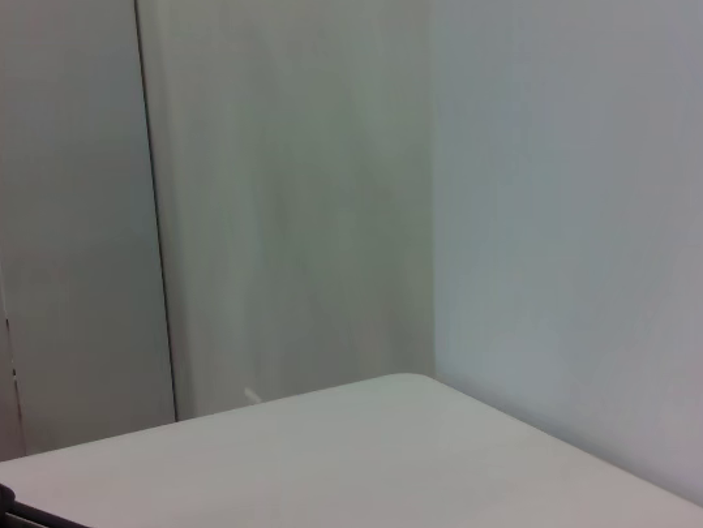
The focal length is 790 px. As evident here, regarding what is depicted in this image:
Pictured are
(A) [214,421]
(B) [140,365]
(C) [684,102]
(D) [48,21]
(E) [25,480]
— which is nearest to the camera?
(C) [684,102]

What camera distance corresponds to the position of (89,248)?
131.6 centimetres

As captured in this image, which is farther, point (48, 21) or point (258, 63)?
point (48, 21)

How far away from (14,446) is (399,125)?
995 mm

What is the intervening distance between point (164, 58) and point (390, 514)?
0.86 meters

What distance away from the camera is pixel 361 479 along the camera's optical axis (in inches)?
23.08

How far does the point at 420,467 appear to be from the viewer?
602 mm

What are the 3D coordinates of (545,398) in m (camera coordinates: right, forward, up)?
(0.155, 0.636, -0.107)

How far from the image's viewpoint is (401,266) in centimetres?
84.1

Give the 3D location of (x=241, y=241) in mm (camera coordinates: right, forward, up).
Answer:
(-156, 1121, 32)

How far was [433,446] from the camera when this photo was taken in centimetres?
63.8

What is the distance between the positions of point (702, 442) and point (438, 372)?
286 mm

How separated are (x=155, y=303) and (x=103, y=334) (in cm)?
10.3

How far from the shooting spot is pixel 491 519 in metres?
0.52

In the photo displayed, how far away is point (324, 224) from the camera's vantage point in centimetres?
94.3

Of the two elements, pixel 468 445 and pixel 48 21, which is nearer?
pixel 468 445

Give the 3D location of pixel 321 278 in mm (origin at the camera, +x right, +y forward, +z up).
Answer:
(-37, 975, -18)

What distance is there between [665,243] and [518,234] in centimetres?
12.8

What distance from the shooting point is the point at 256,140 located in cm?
102.7

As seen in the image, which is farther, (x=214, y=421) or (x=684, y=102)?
(x=214, y=421)

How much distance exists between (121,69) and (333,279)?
556 mm

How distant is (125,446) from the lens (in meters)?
0.66

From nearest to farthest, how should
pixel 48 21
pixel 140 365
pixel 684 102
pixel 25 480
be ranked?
1. pixel 684 102
2. pixel 25 480
3. pixel 48 21
4. pixel 140 365
